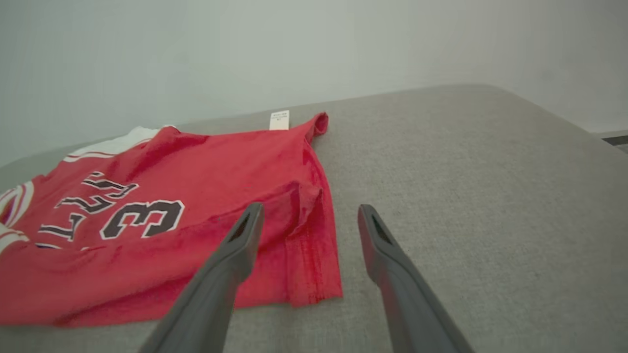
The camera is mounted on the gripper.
<question>From where this photo was taken, how far away is the surface at (168, 258) in cm?</question>
<answer>17.5 cm.</answer>
<question>Identify whichever of the surface at (407, 321) and the surface at (196, 247) lies farther from the camera.</question>
<answer>The surface at (196, 247).</answer>
<question>What's the z-distance of the surface at (536, 247) from the camera in cm?</question>
<answer>16.0 cm.</answer>
<question>Ranking the surface at (235, 71) and the surface at (152, 247) by distance from the camera, which comes out farther?</question>
<answer>The surface at (235, 71).</answer>
<question>Guess how far the surface at (213, 60) is from the lens. Measure in cm.</question>
<answer>55.7 cm.</answer>
